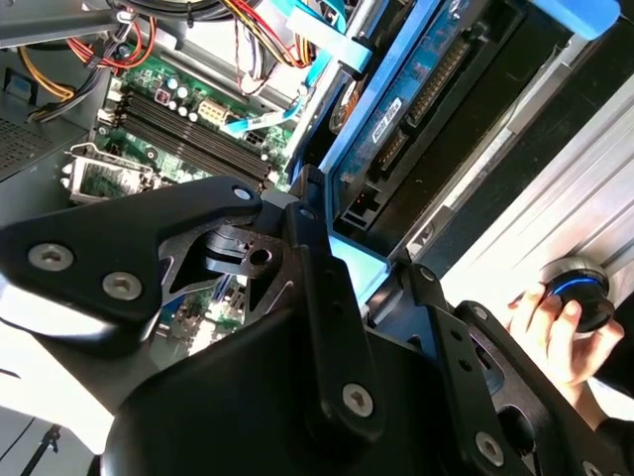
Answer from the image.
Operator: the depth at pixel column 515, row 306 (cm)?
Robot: 43.4 cm
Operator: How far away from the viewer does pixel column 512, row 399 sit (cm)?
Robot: 9.5 cm
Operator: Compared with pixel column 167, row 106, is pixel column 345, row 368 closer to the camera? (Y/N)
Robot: Y
